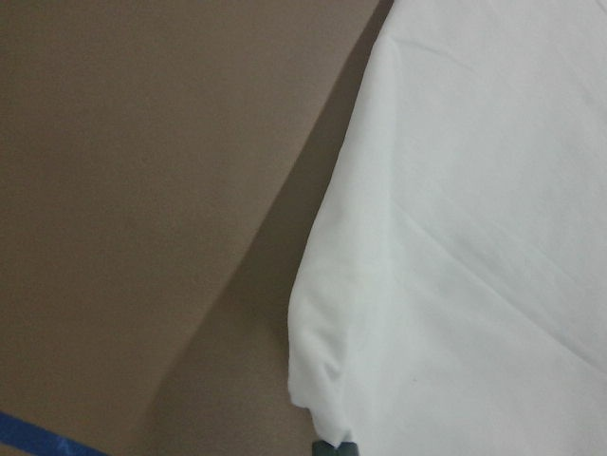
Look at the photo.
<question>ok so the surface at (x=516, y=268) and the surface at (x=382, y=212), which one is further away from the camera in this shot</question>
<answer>surface at (x=516, y=268)</answer>
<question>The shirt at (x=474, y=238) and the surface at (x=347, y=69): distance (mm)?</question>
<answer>121</answer>
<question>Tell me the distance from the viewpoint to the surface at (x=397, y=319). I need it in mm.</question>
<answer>231</answer>
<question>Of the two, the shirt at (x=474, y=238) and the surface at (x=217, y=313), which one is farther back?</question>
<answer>shirt at (x=474, y=238)</answer>
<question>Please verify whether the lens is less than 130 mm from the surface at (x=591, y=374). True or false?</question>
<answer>false</answer>
